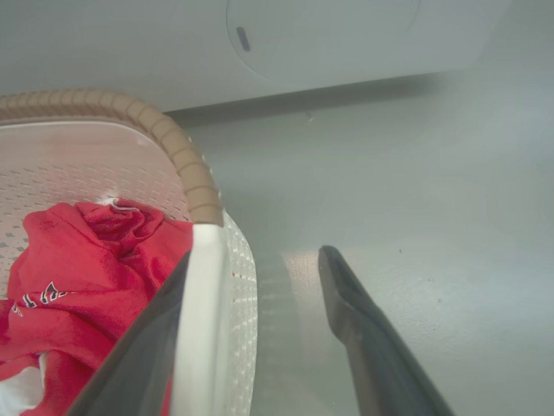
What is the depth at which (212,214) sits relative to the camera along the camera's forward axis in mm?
85

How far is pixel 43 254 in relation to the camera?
0.16m

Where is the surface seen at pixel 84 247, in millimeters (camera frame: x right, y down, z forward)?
(-118, 23, 164)

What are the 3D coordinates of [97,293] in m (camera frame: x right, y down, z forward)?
(-0.108, 0.051, 0.159)

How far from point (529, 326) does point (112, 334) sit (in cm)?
25.2

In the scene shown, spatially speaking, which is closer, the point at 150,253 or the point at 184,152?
the point at 184,152

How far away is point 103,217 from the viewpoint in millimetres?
175

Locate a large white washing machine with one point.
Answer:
(321, 33)

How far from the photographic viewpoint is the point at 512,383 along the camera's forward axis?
16.6 cm

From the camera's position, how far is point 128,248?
18.2cm

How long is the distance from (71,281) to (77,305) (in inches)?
0.63

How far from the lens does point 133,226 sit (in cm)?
18.5

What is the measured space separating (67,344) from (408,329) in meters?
0.20

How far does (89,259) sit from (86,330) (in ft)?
0.14

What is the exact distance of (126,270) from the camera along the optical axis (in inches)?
6.76

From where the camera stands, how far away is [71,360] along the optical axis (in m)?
0.14
